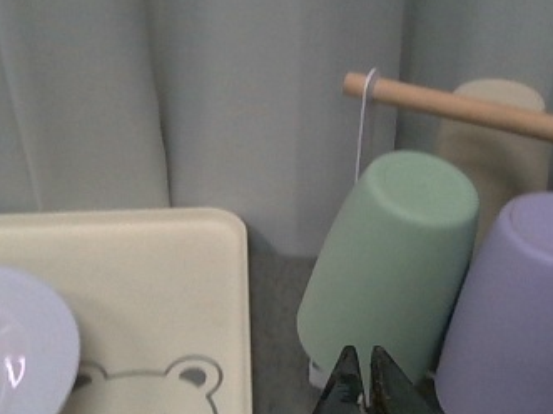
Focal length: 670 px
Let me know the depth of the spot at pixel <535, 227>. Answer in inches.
Depth: 10.4 inches.
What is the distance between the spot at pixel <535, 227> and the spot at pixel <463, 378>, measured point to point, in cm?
roughly 7.8 centimeters
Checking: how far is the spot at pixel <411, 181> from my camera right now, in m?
Looks like 0.296 meters.
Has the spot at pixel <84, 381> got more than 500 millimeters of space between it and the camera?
nope
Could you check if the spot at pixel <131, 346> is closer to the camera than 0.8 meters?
yep
